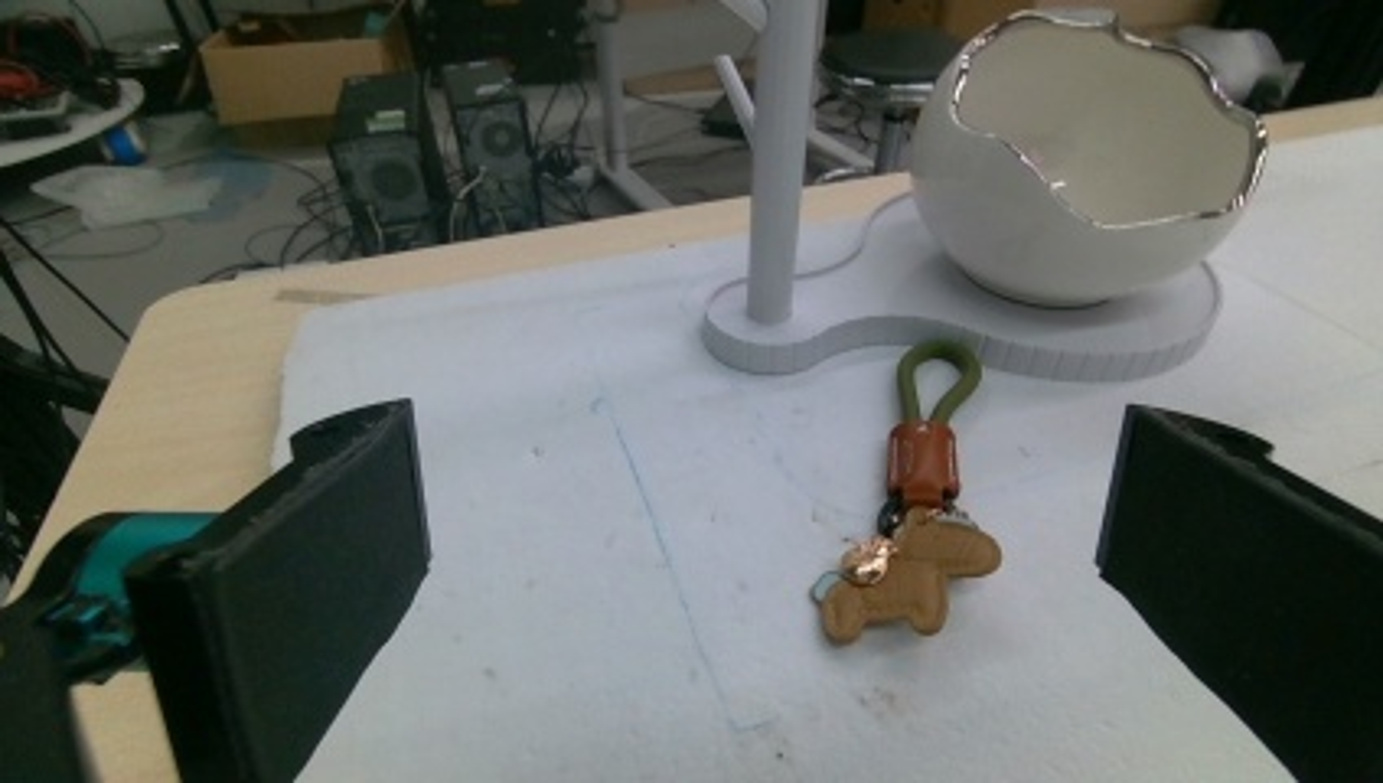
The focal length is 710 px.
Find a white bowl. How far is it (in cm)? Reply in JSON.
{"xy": [1087, 151], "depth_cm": 33.9}
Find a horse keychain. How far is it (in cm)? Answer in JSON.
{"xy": [927, 546], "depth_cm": 22.0}
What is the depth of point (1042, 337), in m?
0.302
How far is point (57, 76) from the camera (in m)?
2.049
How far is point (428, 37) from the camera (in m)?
2.399
